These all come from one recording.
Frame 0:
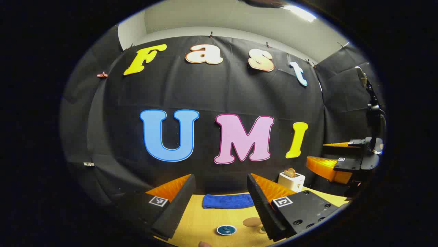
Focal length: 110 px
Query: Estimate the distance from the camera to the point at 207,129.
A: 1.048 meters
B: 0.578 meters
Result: B
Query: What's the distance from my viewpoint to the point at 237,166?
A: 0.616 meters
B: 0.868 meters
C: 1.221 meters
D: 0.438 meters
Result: A
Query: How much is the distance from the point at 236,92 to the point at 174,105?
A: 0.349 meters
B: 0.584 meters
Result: A
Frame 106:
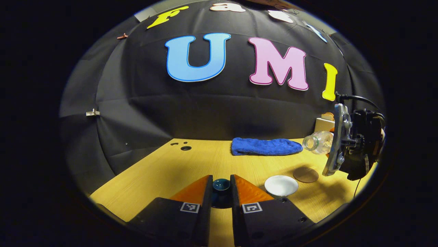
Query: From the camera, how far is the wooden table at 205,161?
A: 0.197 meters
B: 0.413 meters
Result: B
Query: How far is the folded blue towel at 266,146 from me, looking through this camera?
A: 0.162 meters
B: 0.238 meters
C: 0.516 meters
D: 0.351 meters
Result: C
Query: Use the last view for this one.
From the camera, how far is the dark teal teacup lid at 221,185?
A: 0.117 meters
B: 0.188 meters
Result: A
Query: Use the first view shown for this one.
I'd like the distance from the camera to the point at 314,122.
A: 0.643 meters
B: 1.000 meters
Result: A
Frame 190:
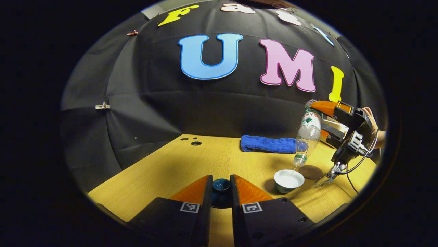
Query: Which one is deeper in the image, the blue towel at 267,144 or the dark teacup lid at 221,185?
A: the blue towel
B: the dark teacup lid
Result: A
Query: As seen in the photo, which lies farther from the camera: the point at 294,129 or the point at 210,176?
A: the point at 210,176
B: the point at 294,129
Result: B
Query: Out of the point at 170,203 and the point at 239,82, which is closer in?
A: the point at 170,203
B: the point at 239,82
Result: A
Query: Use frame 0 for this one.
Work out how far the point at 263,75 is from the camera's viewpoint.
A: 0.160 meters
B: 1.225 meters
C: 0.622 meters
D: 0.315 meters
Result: C
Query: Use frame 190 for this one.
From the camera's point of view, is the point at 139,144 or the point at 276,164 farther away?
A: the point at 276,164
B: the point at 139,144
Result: B
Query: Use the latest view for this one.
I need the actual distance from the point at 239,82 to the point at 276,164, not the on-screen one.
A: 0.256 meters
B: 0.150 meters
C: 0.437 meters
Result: C
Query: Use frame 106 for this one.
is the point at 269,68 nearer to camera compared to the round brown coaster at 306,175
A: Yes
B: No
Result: B
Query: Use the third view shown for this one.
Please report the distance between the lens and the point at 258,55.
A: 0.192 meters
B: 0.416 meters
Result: B
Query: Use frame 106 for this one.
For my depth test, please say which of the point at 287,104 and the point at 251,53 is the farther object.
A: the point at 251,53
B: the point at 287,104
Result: B
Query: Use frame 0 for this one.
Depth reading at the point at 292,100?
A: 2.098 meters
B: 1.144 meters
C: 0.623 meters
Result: C
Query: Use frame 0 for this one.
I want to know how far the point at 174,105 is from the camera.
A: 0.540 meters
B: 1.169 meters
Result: A
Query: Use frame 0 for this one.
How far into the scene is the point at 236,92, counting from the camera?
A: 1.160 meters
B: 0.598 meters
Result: B
